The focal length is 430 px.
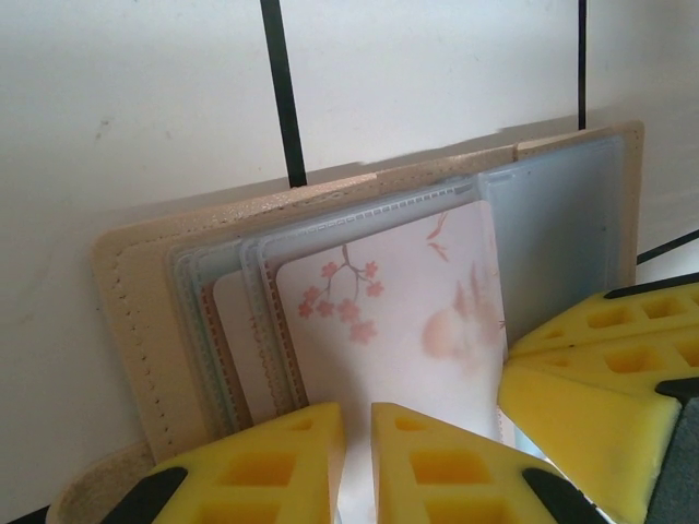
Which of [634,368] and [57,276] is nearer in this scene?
[57,276]

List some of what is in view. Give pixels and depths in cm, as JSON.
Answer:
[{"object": "white card", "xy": [394, 317], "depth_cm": 9.5}, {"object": "holder", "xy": [131, 328], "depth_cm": 7.4}]

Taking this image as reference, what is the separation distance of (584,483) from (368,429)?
5.0cm

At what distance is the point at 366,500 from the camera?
0.334ft

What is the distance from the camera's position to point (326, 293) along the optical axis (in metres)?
0.087

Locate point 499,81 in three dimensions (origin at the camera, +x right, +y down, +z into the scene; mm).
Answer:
(40, -49, 114)

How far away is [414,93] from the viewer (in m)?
0.101

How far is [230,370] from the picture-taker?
0.269ft

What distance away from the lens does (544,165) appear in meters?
0.115

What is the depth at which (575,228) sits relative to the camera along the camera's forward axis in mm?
127

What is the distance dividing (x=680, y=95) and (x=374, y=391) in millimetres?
165

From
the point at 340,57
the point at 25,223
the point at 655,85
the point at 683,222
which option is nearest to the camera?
the point at 25,223

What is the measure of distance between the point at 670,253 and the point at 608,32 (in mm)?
96

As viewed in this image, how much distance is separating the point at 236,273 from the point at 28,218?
0.033 meters

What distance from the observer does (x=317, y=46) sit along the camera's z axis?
0.087 m

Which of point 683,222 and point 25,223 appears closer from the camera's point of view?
point 25,223

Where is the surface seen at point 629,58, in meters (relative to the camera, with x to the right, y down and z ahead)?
(0.094, -0.068, 0.142)

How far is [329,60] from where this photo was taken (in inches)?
3.50
